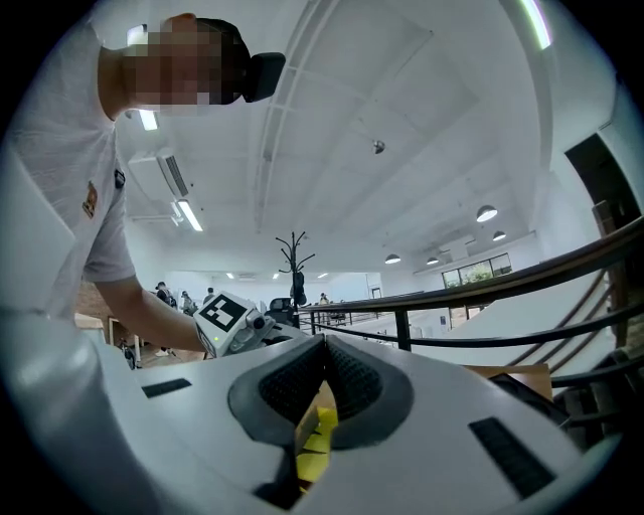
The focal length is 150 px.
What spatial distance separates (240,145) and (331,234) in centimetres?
479.9

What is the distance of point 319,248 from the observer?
632.7 cm

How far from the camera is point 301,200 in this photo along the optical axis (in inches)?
172.76

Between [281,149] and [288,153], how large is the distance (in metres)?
0.177

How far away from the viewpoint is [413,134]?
2.436 m

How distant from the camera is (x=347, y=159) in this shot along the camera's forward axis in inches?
123.86

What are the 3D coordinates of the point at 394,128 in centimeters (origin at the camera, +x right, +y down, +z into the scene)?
(146.2, -262.0, 235.8)

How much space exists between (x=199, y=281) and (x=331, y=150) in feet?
23.900

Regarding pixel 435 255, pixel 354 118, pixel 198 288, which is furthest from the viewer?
pixel 435 255

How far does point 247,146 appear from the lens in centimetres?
244.8

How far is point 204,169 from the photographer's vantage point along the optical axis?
2651mm

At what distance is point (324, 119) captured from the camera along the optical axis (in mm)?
2209

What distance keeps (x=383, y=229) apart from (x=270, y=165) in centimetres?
515.9

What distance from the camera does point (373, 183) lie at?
3.914m

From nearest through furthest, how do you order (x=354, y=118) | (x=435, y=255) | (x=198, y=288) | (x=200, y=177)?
(x=354, y=118)
(x=200, y=177)
(x=198, y=288)
(x=435, y=255)

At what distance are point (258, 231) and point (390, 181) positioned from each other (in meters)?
4.735

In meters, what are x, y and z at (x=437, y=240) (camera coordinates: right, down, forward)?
(6.028, -0.867, 6.891)

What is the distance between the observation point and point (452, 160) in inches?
112.94

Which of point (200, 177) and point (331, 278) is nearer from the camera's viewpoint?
point (200, 177)

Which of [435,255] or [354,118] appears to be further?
[435,255]

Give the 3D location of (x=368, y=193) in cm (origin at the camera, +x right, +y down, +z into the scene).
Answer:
(139.1, -192.8, 429.5)

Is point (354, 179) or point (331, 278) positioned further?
point (331, 278)

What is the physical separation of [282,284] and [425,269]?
7.335m
